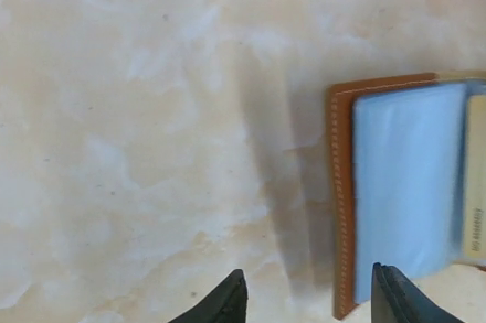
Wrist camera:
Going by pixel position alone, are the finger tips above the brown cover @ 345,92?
No.

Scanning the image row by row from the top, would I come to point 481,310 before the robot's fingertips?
No.

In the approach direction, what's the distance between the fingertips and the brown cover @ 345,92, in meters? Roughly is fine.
0.07 m forward.

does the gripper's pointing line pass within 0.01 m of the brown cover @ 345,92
no

